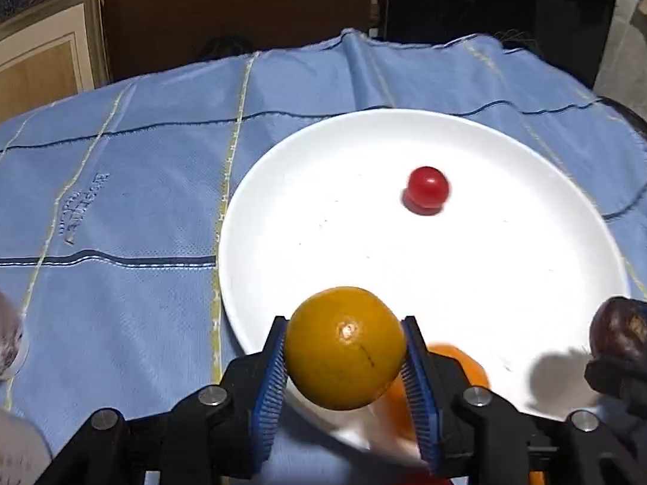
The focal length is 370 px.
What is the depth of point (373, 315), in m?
0.100
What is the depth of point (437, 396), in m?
0.080
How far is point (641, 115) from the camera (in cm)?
110.4
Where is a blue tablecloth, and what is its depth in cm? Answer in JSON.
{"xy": [123, 179], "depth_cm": 26.9}
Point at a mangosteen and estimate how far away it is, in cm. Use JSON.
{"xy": [626, 337], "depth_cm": 11.2}
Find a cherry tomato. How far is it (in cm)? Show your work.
Position in the image: (428, 190)
Edge pixels: (408, 178), (447, 198)
Apparent size = √((447 − 408)² + (198 − 178)²) = 44 px
Physical size ≈ 3.0 cm
Depth = focal length × physical size ÷ apparent size = 370 × 3.0 ÷ 44 = 25.2 cm
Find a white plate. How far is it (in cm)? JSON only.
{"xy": [325, 203], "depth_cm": 24.8}
